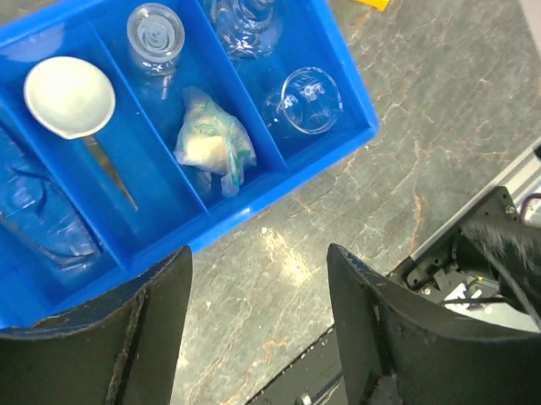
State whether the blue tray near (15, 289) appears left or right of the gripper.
left
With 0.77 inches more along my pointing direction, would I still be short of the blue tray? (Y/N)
Y
